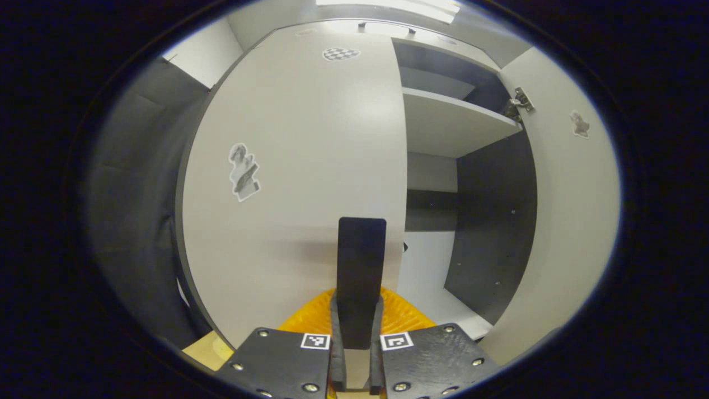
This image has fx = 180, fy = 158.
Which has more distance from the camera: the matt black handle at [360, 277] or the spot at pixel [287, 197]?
I think the spot at pixel [287, 197].
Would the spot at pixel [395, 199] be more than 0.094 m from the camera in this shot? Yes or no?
yes
